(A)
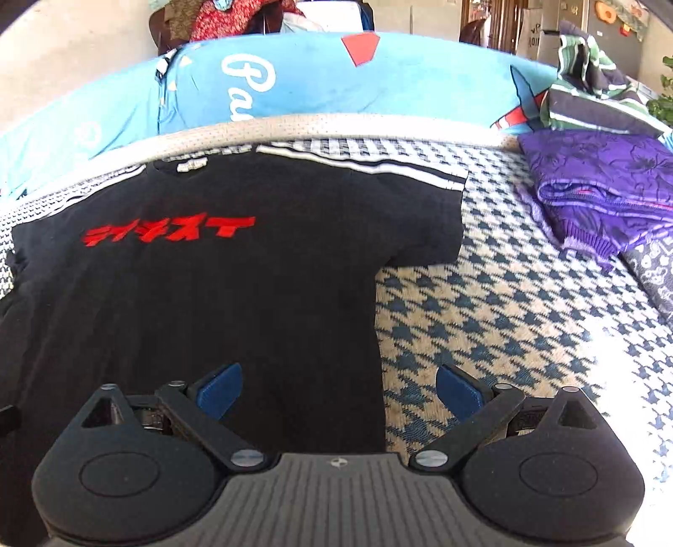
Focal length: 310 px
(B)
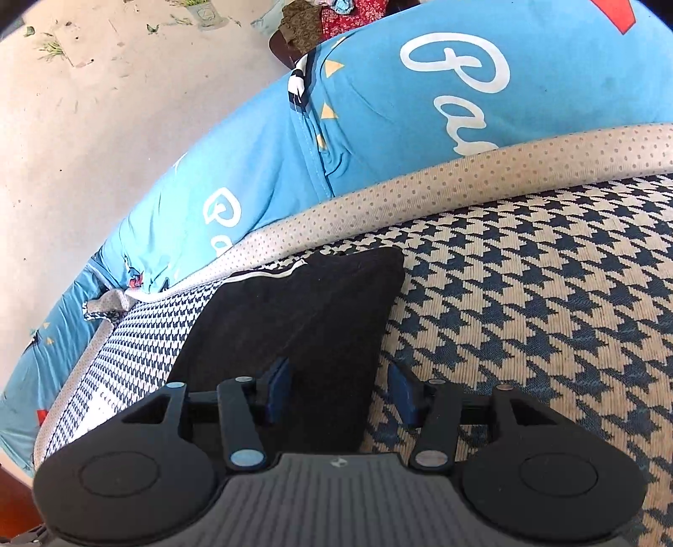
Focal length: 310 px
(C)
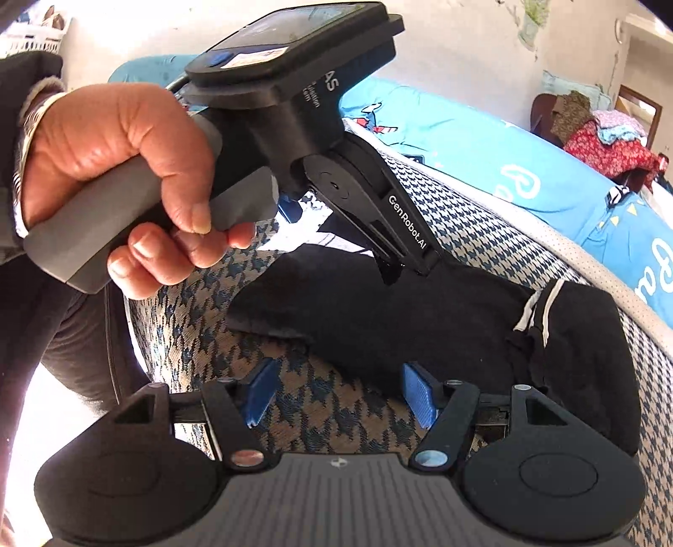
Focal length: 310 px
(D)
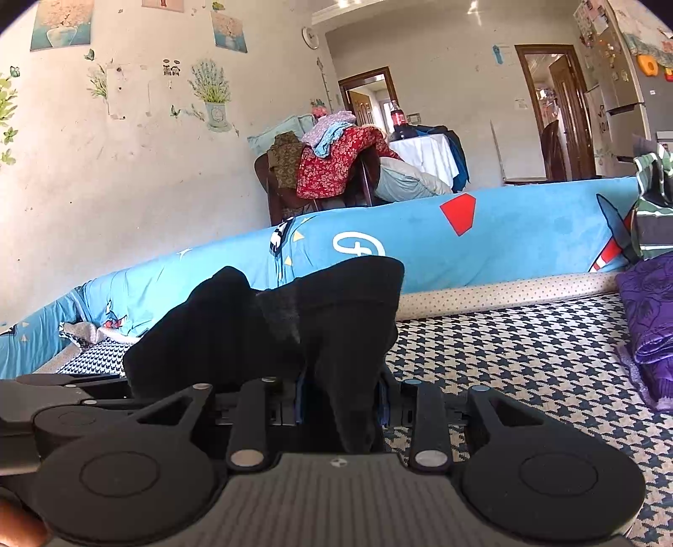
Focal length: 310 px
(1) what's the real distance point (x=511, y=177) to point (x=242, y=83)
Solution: about 131.1 inches
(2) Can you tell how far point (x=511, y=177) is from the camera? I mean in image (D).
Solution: about 132.3 inches
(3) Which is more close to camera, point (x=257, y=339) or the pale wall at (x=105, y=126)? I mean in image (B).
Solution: point (x=257, y=339)
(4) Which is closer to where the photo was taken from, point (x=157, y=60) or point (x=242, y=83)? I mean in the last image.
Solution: point (x=157, y=60)
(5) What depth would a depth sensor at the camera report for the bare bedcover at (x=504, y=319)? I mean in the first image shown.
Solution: about 7.9 inches
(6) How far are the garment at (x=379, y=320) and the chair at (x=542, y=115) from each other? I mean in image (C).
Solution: about 62.3 inches
